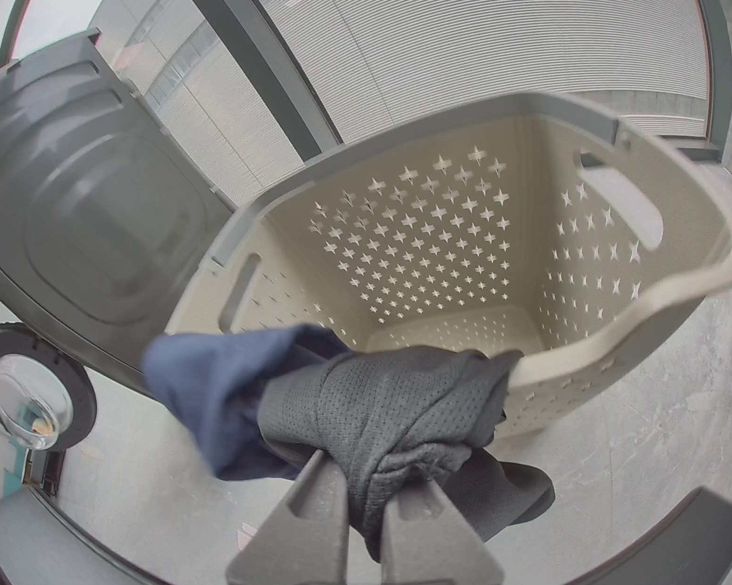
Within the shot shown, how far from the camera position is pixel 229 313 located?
0.778ft

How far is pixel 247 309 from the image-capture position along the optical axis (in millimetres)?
259

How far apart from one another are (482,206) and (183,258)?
459 mm

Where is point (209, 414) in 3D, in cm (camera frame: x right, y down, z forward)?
(-7.4, 5.8, 9.6)

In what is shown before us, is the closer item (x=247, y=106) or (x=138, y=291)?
(x=138, y=291)

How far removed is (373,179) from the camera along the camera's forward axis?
26.8 cm

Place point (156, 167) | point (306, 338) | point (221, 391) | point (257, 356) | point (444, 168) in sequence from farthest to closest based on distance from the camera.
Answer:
point (156, 167) > point (444, 168) > point (306, 338) > point (257, 356) > point (221, 391)

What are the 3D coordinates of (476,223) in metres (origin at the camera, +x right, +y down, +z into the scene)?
(0.142, -0.089, 0.294)

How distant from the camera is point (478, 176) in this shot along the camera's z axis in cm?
24.5

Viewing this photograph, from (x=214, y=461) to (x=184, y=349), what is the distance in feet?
0.217

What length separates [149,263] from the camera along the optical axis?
296mm

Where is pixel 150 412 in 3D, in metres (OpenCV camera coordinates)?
(-0.865, 0.481, 0.711)

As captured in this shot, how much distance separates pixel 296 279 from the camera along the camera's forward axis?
33.8cm

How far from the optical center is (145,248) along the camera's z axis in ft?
0.955

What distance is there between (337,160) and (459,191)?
0.474 feet

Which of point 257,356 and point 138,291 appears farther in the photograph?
point 138,291

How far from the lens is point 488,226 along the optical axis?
0.961ft

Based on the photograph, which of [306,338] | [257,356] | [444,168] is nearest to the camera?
[257,356]

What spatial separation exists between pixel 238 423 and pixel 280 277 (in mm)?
237

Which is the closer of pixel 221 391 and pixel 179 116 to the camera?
pixel 221 391

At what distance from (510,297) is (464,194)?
0.222 m

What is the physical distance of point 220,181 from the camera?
2.445 feet

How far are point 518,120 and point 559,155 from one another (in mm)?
52
